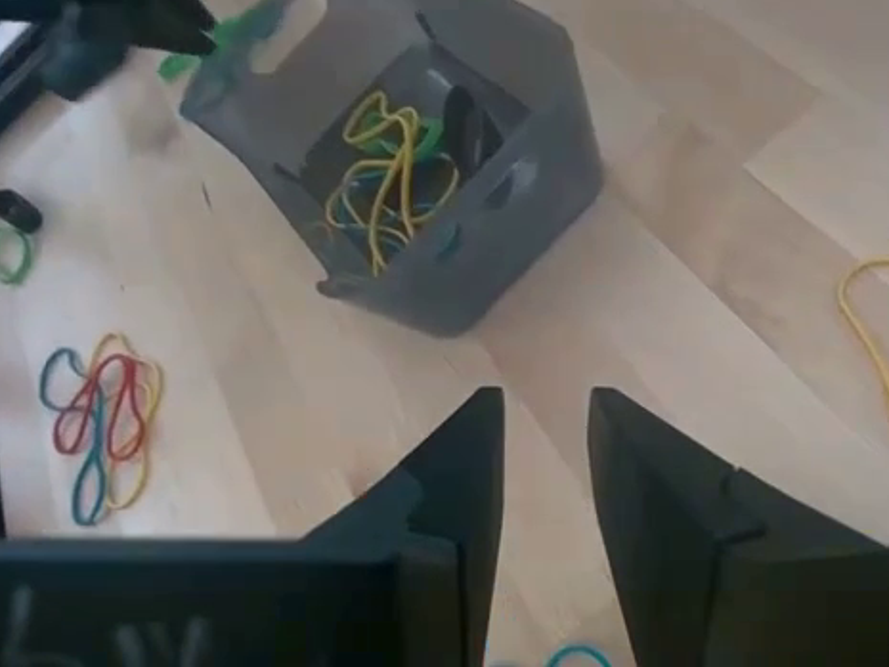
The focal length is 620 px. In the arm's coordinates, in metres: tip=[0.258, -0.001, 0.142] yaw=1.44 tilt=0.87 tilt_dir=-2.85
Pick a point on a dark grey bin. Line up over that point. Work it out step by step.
Dark grey bin: at (415, 37)
Spot straight below the gripper: (690, 515)
Offset right in the picture ≈ -0.123 m
Offset up in the picture ≈ 0.282 m
Picture right, in the arm's axes = (cos(yaw), sin(yaw)) = (cos(1.44), sin(1.44)) = (0.130, 0.991)
Picture up, in the arm's axes = (-sin(yaw), cos(yaw)) = (-0.991, 0.130)
Move = offset right × picture right + offset up × picture up = -0.123 × (0.130, 0.991) + 0.282 × (-0.991, 0.130) = (-0.295, -0.085) m
New position = tip + move = (0.258, -0.001) + (-0.295, -0.085) = (-0.037, -0.086) m
Distance to move = √((-0.295)² + (-0.085)²) = 0.307 m
Lined up before moving (within 0.02 m)? 0.307 ≥ 0.02, so no
